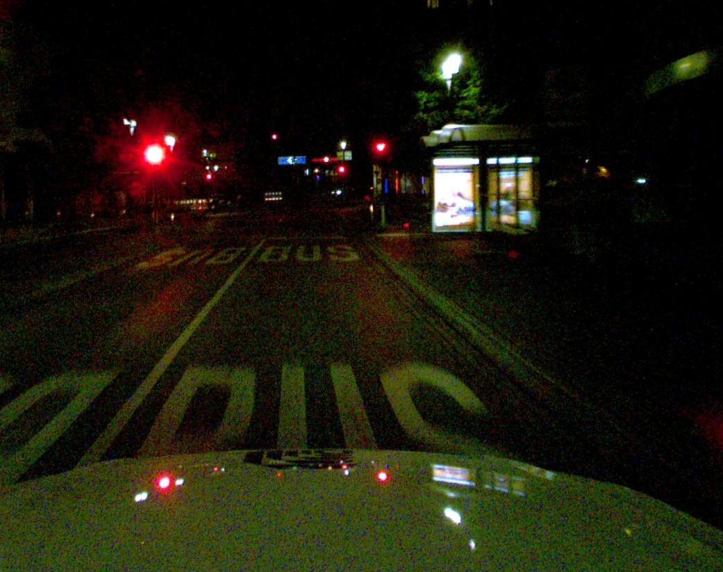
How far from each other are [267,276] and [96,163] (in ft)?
34.0

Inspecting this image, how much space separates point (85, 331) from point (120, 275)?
5.83 meters

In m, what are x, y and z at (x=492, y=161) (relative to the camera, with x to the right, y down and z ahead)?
(3.52, -3.32, 18.37)

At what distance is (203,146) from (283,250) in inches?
1434

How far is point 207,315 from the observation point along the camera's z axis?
8.11 metres

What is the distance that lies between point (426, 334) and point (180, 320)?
2.91 metres

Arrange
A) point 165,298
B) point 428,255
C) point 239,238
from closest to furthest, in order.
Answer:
point 165,298, point 428,255, point 239,238

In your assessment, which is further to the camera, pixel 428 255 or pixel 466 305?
pixel 428 255

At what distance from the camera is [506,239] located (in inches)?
685

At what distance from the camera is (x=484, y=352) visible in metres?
6.60

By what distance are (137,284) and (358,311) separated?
15.8ft

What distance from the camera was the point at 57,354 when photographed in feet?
21.1

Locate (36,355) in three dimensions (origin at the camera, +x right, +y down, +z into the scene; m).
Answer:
(-3.19, 0.68, 6.47)

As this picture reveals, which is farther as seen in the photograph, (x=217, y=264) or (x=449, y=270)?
(x=217, y=264)

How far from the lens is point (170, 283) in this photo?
11.5 metres

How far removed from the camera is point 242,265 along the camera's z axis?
13670 millimetres

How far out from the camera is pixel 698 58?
11318 mm

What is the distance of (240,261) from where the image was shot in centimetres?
1454

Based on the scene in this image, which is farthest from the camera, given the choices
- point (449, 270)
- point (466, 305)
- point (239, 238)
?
point (239, 238)

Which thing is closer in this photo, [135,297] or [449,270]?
[135,297]

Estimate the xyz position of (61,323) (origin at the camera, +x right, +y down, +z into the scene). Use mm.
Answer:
(-3660, 464, 8038)

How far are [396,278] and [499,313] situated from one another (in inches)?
179

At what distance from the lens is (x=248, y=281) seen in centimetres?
1134
